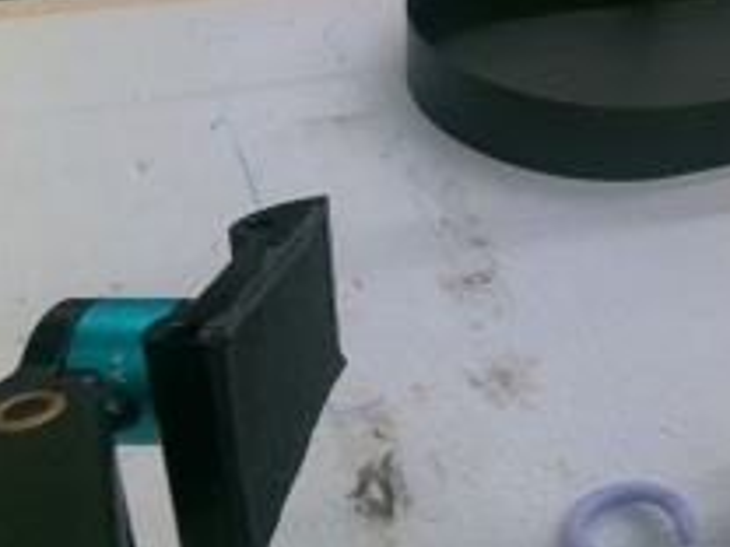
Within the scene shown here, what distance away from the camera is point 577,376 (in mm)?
200

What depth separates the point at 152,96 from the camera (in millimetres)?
317

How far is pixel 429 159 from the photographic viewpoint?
10.87 inches

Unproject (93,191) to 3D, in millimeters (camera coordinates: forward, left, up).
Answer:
(274, 89, 28)

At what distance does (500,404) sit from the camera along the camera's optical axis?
19.6cm

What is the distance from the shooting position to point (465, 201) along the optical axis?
10.16 inches

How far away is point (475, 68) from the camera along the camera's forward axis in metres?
0.32

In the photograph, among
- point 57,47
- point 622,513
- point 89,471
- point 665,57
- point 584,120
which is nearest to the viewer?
point 89,471

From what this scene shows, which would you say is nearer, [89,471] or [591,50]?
[89,471]

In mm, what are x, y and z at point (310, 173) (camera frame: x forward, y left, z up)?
(274, 18, 35)

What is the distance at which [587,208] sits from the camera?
251 millimetres

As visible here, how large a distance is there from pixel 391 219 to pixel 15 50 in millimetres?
198

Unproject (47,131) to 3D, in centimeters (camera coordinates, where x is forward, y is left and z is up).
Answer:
(30.2, 11.4, 5.3)

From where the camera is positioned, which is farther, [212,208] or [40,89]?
[40,89]

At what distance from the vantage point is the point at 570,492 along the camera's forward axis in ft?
0.58

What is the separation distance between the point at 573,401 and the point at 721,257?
3.11 inches

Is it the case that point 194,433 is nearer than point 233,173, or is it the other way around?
point 194,433

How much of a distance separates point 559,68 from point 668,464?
19.7cm

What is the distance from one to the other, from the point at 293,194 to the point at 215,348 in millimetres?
190

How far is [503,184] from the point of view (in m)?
0.26

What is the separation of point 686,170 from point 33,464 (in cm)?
24.2

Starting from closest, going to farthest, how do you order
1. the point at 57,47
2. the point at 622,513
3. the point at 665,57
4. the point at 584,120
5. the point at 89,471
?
the point at 89,471 < the point at 622,513 < the point at 584,120 < the point at 665,57 < the point at 57,47

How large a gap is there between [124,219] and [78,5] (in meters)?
0.17
